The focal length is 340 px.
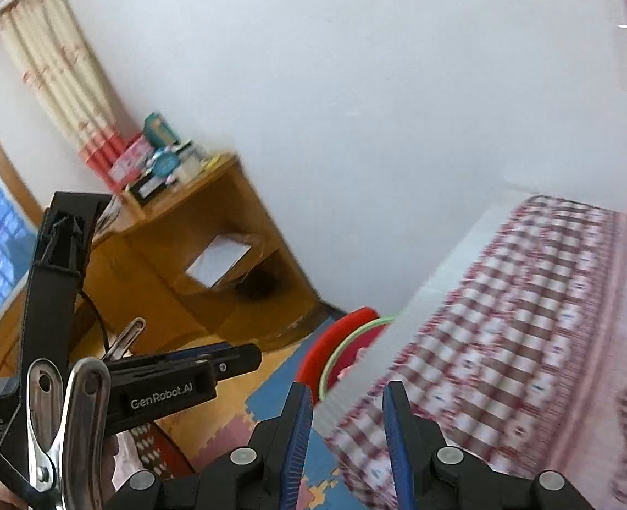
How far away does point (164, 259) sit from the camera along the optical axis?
4.449 feet

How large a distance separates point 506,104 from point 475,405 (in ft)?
1.137

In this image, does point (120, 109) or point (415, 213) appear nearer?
point (415, 213)

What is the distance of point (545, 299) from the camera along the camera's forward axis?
26.0cm

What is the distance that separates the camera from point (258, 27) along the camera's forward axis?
0.553 m

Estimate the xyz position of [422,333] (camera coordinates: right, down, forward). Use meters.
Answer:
(0.102, 0.073, 0.299)

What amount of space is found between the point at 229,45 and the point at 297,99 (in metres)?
0.231

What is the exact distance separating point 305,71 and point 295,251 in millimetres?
750

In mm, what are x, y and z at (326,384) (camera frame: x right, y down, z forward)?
(24, 261, 651)

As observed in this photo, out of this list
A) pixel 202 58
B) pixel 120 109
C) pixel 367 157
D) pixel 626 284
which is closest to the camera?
pixel 626 284

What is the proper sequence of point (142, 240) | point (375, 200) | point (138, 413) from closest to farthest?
1. point (138, 413)
2. point (375, 200)
3. point (142, 240)

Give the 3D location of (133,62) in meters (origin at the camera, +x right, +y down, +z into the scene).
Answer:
(-0.774, -0.840, 1.122)

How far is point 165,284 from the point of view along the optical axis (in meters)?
1.387

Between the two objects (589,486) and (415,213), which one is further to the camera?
(415,213)

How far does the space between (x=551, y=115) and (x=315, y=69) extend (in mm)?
397

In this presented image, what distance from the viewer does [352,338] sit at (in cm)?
70.8

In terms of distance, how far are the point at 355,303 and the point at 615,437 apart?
1.025 metres

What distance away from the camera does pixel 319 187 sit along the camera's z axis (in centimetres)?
81.5

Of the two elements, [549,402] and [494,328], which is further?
[494,328]

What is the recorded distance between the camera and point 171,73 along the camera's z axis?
95.6 cm

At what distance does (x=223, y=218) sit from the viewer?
1.469 meters

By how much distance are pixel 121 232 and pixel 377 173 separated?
0.990 meters

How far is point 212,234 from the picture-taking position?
4.807ft
